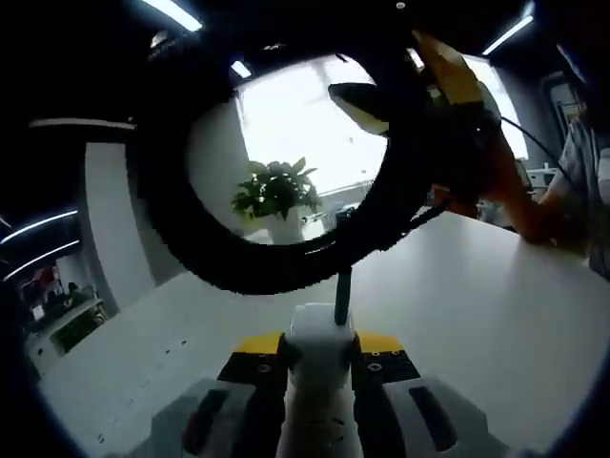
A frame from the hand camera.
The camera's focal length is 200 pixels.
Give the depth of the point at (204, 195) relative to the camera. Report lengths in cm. 223 cm
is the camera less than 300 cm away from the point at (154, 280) yes
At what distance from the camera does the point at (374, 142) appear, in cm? 203 cm
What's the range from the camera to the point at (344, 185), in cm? 212 cm
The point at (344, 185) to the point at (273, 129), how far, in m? 1.07 m
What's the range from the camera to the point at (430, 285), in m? 0.23 m
